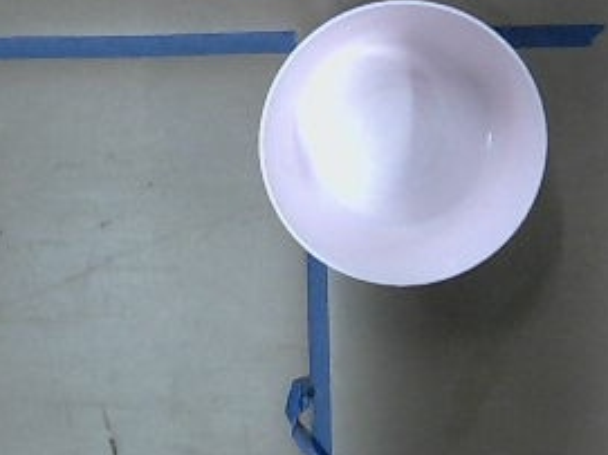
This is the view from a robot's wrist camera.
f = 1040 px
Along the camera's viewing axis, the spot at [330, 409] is 0.50 metres out.
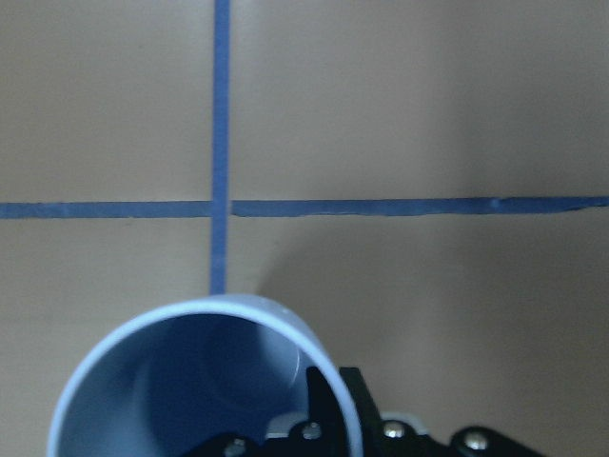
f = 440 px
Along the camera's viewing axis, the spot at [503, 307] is 0.26 metres out.
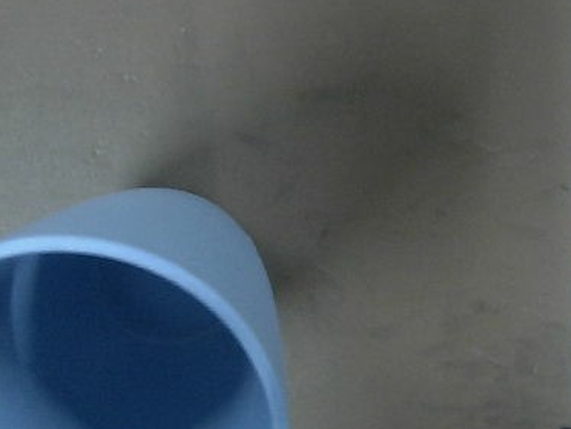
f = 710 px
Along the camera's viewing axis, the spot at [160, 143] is 0.22 metres out.
